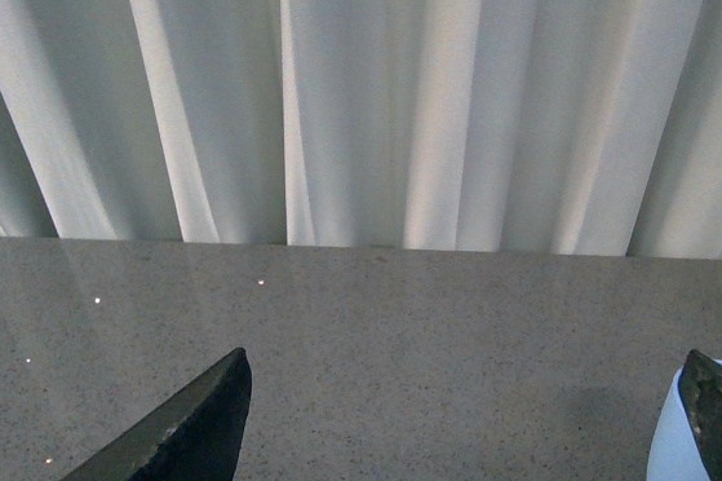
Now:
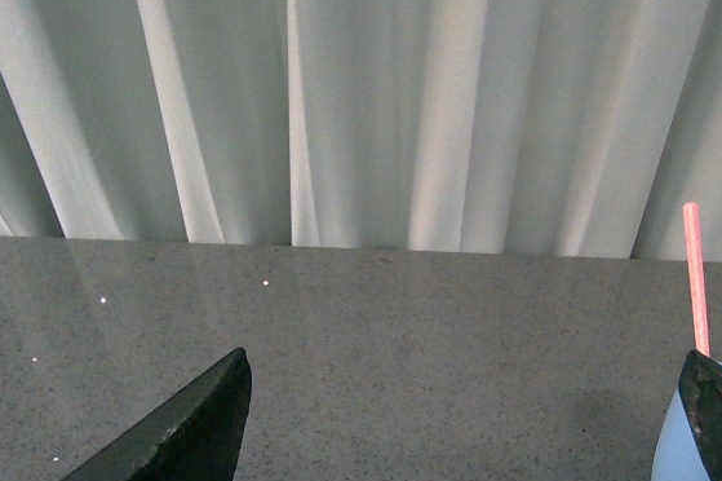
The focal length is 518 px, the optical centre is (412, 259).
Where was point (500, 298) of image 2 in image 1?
[496, 296]
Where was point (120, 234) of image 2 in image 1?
[115, 234]
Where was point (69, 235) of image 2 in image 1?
[63, 236]
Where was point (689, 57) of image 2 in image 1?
[683, 54]
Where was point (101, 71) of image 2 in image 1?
[94, 71]
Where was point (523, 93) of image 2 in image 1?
[518, 91]
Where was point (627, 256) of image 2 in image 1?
[622, 254]
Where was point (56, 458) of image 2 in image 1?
[49, 459]
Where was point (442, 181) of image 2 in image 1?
[437, 179]
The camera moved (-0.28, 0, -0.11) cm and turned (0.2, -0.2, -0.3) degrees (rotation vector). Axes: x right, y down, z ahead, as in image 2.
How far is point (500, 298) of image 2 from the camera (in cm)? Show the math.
Same point in image 1: (496, 296)
Lens distortion: small
With the camera's turn undone = (496, 296) rotated by (-0.2, 0.2, 0.3) degrees = (498, 298)
Shift in x = 498 − 500 = -2 px, too small to triangulate
Depth by eye ≈ 57.4 cm
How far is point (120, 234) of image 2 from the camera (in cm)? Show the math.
Same point in image 1: (115, 234)
Lens distortion: small
With the camera's turn undone = (115, 234) rotated by (-0.2, 0.2, 0.3) degrees = (118, 234)
Shift in x = 118 − 120 = -2 px, too small to triangulate
Depth by eye ≈ 64.6 cm
